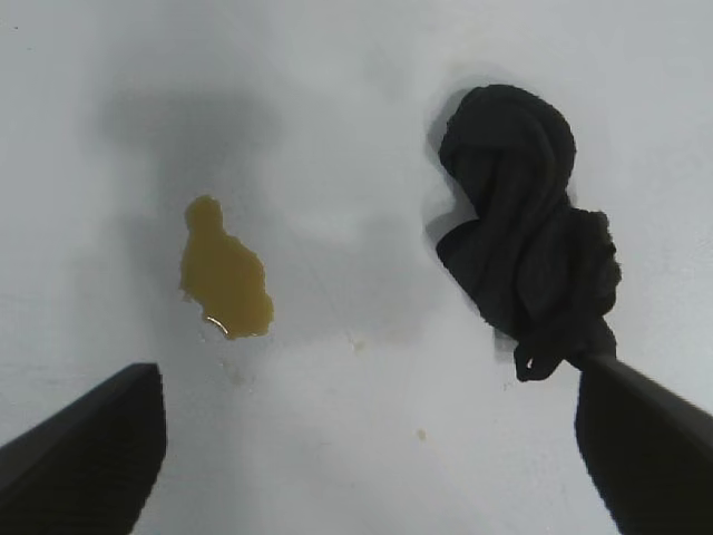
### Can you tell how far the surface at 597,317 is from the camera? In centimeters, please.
roughly 22.2 cm

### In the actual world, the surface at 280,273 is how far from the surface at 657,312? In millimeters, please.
roughly 173 mm

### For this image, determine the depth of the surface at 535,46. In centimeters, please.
roughly 26.0 cm

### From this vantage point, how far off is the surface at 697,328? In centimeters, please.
roughly 24.6 cm

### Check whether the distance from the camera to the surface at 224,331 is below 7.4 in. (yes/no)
no

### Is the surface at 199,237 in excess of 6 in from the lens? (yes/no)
yes

